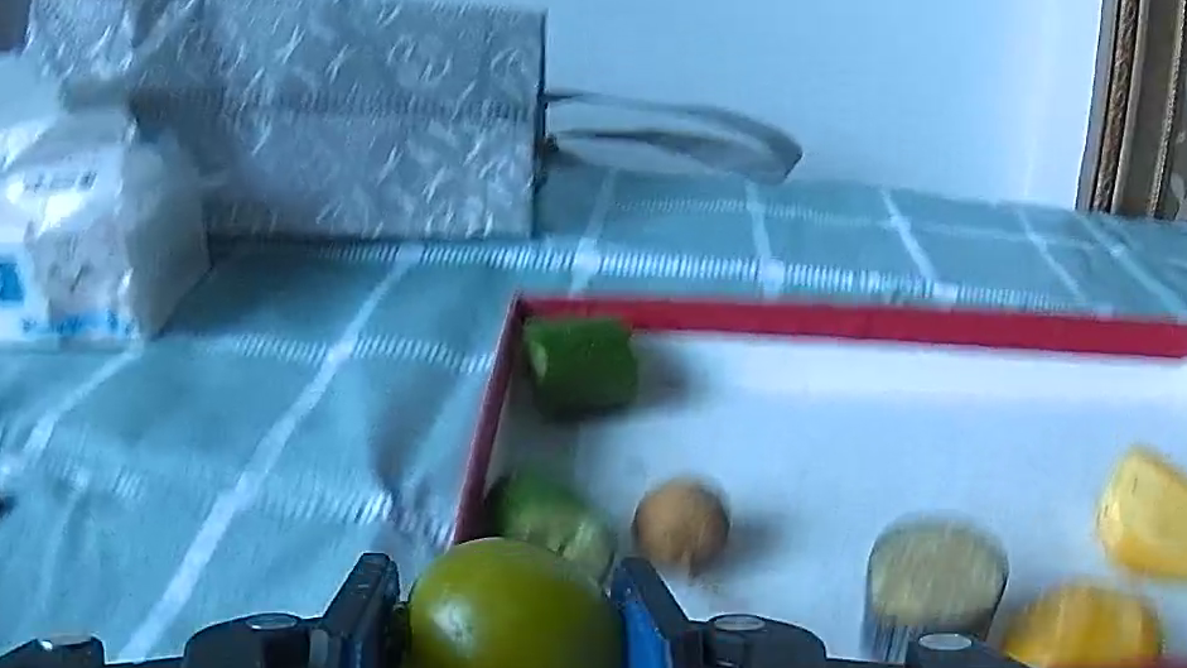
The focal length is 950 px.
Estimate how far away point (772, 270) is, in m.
0.457
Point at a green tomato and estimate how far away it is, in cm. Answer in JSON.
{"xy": [510, 642], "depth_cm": 12.3}
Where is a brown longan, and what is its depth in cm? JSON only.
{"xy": [681, 524], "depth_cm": 25.0}
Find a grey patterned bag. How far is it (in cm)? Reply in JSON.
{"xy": [337, 130], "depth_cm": 47.6}
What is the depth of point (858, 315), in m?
0.348
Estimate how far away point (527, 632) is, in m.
0.124
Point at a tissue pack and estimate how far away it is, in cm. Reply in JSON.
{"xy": [38, 244], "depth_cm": 36.0}
